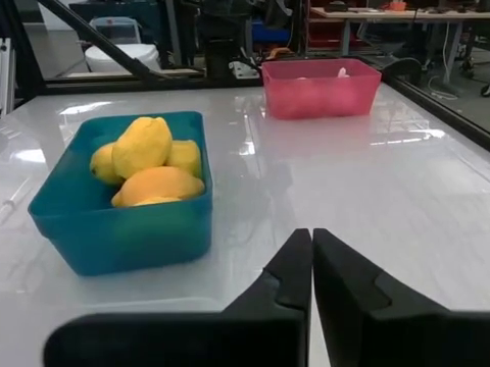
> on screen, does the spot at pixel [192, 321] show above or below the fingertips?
below
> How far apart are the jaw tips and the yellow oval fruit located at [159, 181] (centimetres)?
21.4
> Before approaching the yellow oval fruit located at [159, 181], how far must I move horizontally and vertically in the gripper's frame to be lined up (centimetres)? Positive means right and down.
(-11.7, 4.3)
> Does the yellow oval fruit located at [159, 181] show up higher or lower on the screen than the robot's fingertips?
higher
